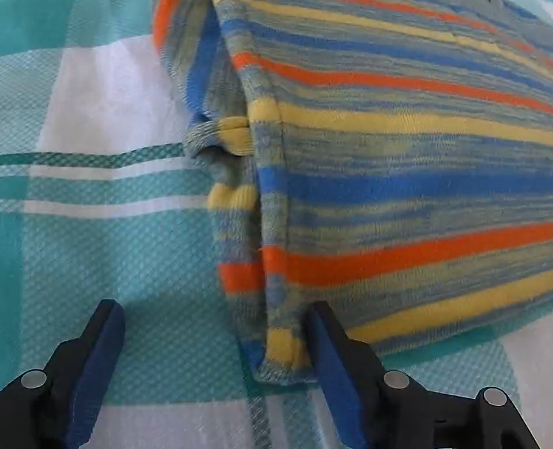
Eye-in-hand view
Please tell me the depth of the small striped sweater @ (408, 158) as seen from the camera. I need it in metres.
0.131 m
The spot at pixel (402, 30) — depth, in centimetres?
17.8 cm
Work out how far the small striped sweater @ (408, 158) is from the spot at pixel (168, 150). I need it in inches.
3.6 in
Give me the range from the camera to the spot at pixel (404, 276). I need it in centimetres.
11.6 cm
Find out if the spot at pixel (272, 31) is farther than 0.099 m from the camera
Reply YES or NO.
YES
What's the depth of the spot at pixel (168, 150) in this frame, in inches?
5.0 in
